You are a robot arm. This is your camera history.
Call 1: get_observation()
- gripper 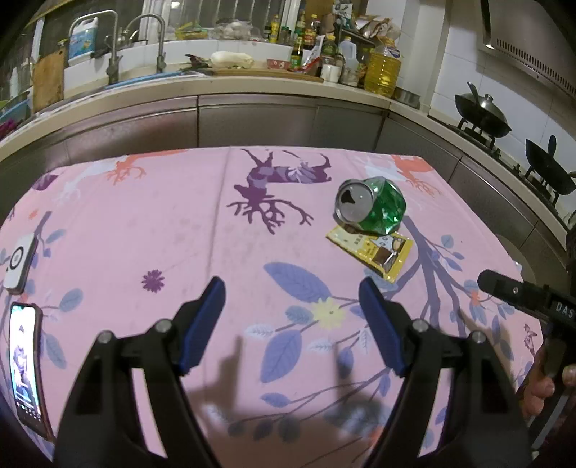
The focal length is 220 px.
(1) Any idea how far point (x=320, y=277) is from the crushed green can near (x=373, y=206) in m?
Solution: 0.104
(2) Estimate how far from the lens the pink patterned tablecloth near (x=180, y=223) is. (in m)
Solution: 0.245
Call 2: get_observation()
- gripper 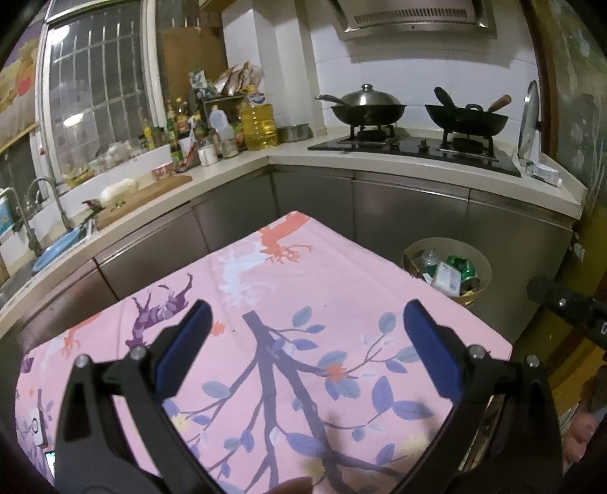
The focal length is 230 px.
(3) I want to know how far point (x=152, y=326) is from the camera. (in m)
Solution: 0.357
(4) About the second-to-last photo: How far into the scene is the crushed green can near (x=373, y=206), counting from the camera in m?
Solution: 0.250
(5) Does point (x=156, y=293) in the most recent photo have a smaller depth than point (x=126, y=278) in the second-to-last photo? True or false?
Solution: false
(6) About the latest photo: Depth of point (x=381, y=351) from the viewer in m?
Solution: 0.289
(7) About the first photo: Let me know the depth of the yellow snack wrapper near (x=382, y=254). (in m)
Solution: 0.248
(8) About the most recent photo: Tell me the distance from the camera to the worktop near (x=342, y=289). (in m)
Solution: 0.397
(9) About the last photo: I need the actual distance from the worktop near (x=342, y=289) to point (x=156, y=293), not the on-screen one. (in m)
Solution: 0.404
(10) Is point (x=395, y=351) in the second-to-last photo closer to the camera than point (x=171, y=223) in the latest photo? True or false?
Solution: true
